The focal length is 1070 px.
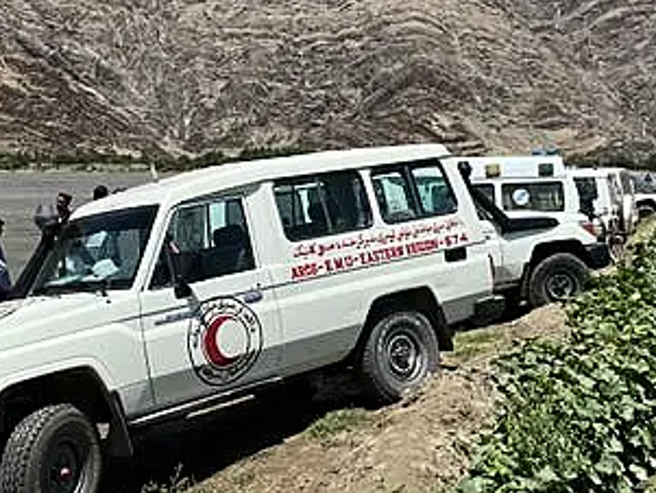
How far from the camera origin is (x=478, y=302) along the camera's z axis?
35.8ft

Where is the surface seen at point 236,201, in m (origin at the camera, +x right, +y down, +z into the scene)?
(-0.78, -0.38, 9.13)

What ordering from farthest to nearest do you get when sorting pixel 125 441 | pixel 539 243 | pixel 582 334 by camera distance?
pixel 539 243, pixel 582 334, pixel 125 441

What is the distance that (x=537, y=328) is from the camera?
13.3 m

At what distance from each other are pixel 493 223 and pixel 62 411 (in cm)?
776

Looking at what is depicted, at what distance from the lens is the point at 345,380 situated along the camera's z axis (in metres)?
11.6

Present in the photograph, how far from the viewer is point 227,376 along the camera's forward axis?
8722mm

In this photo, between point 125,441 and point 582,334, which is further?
point 582,334

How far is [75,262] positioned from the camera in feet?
28.8

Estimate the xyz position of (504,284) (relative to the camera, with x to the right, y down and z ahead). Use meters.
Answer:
(2.52, 0.54, 15.41)

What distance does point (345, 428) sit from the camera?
9.58 metres

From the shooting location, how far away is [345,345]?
32.0 feet

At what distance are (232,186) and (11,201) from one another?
51191mm

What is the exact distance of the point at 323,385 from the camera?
11514 millimetres

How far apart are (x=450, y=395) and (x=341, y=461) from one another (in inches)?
53.1

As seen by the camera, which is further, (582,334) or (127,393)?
(582,334)

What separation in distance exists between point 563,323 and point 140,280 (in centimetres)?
643

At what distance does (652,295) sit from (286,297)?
4.45 meters

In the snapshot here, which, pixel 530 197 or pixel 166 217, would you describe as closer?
pixel 166 217

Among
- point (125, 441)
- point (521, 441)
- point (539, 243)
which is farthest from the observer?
point (539, 243)

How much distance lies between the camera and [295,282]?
9253 mm

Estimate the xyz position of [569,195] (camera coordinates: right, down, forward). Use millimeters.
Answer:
(3947, -837, 17632)

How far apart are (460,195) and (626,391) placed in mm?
3522
